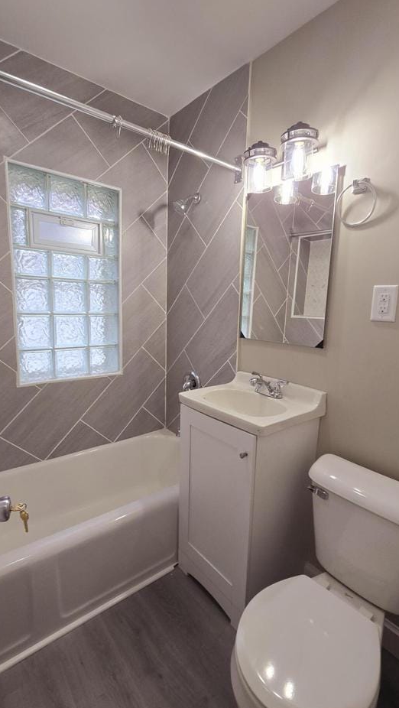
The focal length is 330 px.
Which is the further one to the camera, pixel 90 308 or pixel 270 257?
pixel 90 308

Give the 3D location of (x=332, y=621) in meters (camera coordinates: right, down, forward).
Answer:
(0.39, 0.78, 0.98)

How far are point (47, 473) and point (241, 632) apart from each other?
1441 mm

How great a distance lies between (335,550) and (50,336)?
1791 mm

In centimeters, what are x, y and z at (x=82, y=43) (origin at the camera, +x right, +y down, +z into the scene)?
(-56, -149, 159)

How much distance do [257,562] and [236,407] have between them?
679mm

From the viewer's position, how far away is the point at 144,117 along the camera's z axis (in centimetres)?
210

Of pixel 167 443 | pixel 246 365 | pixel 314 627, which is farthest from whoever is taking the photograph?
pixel 167 443

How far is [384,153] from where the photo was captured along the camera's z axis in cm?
121

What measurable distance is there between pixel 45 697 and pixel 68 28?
267 cm

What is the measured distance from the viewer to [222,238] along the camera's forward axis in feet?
6.21

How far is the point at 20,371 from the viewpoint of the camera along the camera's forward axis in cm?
190

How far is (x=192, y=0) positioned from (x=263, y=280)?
1165 mm

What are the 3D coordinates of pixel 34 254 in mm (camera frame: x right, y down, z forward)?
(-925, -561, 1873)

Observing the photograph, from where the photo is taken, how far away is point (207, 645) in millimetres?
1348

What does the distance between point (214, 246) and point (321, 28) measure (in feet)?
3.31

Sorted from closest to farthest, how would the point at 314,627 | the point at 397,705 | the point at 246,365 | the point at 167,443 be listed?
the point at 314,627
the point at 397,705
the point at 246,365
the point at 167,443

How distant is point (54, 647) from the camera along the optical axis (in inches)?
51.9

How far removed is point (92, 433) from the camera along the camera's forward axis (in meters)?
2.18

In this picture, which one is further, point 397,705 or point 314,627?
point 397,705

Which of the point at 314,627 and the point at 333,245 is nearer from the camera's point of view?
the point at 314,627

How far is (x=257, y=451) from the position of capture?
1246mm

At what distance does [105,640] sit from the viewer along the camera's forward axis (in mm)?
1358
